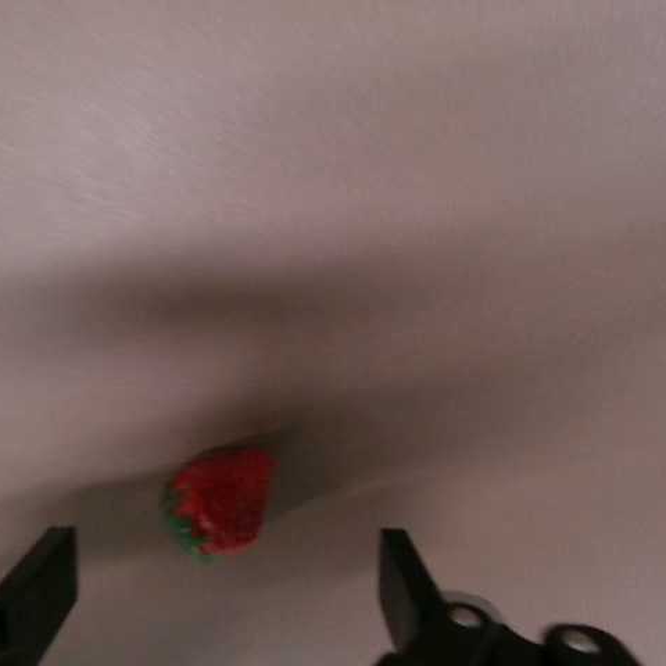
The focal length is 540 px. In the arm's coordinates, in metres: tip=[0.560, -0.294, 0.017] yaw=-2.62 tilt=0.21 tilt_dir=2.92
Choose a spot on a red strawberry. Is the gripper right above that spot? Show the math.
Red strawberry: at (212, 502)
Spot straight below the gripper: (228, 542)
Error right in the picture ≈ -0.005 m
Error up in the picture ≈ 0.014 m
Picture right, in the arm's axes = (cos(yaw), sin(yaw)) = (cos(-2.62), sin(-2.62)) = (-0.867, -0.498)
Picture up, in the arm's axes = (-sin(yaw), cos(yaw)) = (0.498, -0.867)
Move = error right × picture right + error up × picture up = -0.005 × (-0.867, -0.498) + 0.014 × (0.498, -0.867) = (0.011, -0.010) m
Target = tip + move = (0.560, -0.294) + (0.011, -0.010) = (0.571, -0.304) m
Distance to move = √(0.011² + (-0.010)²) = 0.015 m
Lined up (within 0.02 m)? 0.015 < 0.02, so yes
